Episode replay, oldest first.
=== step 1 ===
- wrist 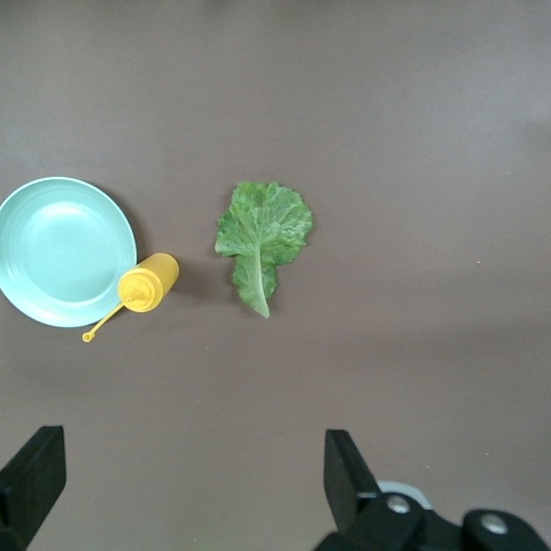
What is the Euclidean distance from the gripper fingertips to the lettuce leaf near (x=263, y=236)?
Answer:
Approximately 42.8 cm.
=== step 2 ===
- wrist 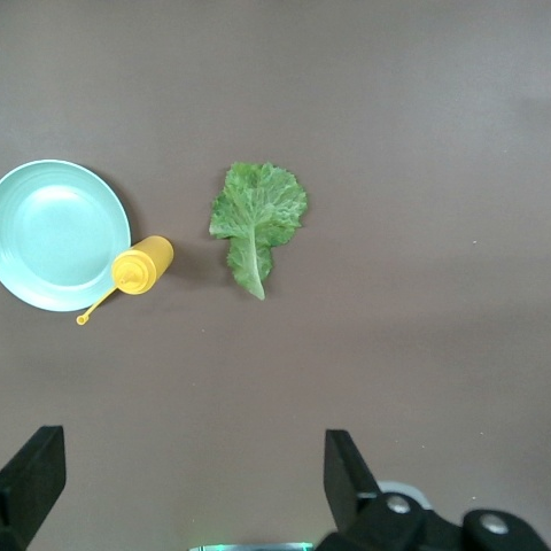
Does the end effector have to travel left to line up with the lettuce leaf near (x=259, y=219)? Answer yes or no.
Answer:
No.
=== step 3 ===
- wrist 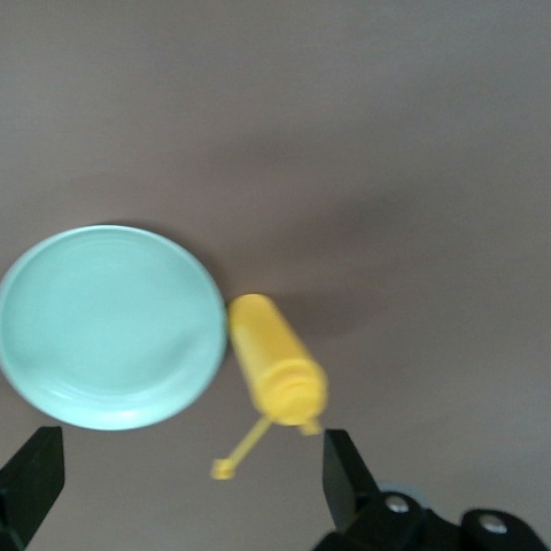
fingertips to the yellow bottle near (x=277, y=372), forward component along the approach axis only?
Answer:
Approximately 13.4 cm.
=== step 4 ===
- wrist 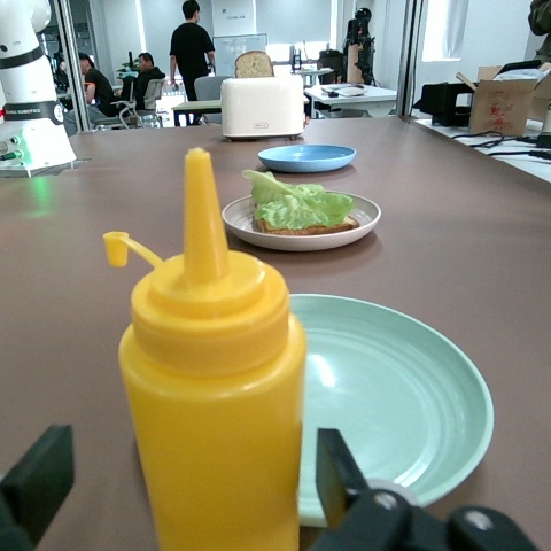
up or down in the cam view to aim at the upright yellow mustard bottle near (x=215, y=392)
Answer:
Up.
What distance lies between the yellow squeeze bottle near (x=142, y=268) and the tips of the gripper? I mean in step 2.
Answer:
Approximately 30.9 cm.
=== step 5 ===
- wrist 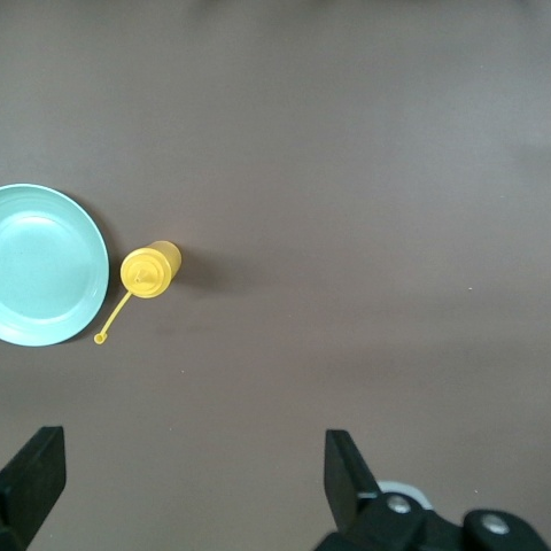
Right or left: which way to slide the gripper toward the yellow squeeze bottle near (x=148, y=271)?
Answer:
Left.
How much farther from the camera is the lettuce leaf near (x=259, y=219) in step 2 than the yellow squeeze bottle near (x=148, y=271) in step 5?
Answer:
15.8 cm.
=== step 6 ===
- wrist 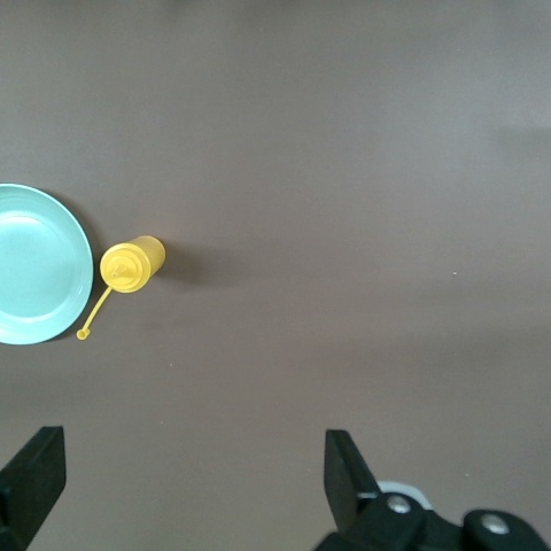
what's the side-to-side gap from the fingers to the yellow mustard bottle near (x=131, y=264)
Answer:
Left: 7.6 cm.
